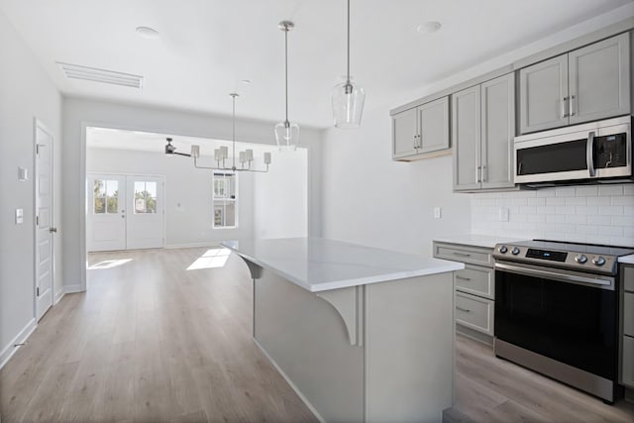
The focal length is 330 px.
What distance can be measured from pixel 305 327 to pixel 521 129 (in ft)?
7.70

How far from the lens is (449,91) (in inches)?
131

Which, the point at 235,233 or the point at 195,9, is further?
the point at 235,233

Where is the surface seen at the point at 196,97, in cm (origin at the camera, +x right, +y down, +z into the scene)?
(-162, -153, 448)

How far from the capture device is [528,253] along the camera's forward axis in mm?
2400

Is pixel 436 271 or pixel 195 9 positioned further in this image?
pixel 195 9

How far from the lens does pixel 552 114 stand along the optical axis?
8.38 ft

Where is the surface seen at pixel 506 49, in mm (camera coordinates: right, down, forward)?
(1766, -1513, 3107)

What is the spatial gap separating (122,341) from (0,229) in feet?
4.23

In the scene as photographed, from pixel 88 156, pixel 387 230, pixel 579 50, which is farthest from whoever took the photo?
pixel 88 156

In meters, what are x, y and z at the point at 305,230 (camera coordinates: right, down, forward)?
(-0.23, 0.38, 6.67)

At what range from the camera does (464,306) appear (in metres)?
2.95

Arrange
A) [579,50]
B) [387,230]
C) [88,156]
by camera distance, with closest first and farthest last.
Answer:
[579,50], [387,230], [88,156]

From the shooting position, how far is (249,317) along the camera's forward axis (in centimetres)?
358

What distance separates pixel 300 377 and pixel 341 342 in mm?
624

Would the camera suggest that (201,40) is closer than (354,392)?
No

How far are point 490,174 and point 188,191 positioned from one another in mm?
8218

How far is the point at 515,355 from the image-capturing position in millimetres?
2486

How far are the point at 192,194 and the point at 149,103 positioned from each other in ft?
16.2

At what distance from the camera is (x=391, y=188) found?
4633 mm

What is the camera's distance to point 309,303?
200 centimetres

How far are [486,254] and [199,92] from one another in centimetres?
379

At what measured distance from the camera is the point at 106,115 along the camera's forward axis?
4691mm
